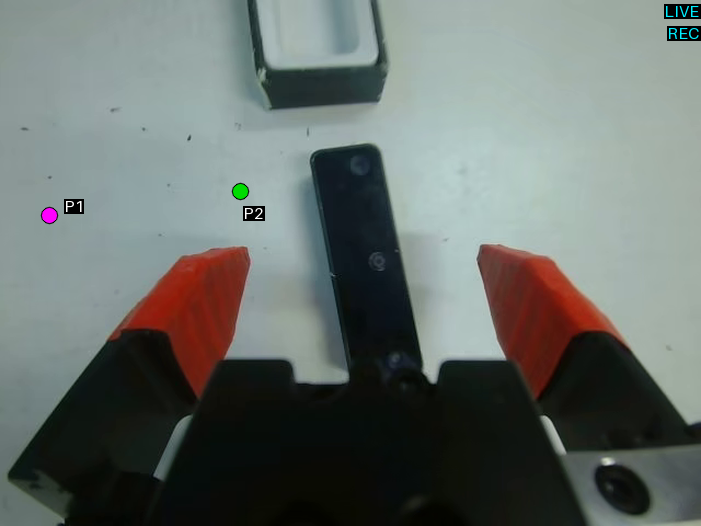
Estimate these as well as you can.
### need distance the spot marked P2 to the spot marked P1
0.070 m

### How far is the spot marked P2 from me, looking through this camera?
0.129 m

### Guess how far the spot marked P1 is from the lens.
0.119 m

